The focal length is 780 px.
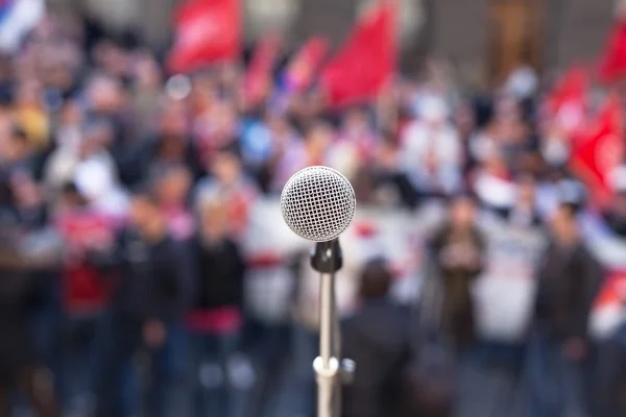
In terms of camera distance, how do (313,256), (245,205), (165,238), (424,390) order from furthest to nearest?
(245,205) → (165,238) → (424,390) → (313,256)

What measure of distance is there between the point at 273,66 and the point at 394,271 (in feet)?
25.5

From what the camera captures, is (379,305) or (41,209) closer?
(379,305)

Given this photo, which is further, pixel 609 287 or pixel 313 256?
pixel 609 287

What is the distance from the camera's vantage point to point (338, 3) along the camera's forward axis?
66.4 feet

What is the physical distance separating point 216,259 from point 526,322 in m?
2.64

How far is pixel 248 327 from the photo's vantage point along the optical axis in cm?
734

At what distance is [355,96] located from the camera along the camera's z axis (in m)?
7.84

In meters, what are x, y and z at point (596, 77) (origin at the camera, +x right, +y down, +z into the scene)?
(6.55, -3.03, 17.94)

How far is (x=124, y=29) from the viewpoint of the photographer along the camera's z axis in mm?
16375

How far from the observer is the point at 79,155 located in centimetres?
733

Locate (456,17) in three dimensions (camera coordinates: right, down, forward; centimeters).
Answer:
(359, -480, 1942)

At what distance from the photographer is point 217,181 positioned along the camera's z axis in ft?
23.1

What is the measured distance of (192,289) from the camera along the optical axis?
584 cm

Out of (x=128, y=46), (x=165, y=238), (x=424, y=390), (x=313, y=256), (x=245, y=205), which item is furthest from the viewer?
(x=128, y=46)

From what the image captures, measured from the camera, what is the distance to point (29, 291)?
512 centimetres

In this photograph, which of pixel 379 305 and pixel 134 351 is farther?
pixel 134 351

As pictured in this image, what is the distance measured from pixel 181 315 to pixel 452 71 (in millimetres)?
14650

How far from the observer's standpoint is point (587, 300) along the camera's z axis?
571 cm

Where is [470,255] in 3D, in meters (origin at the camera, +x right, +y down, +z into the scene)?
(1.23, 0.37, 6.09)

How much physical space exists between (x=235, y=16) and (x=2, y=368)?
14.4 ft

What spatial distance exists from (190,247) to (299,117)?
16.0 feet

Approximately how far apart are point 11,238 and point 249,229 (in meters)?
2.24
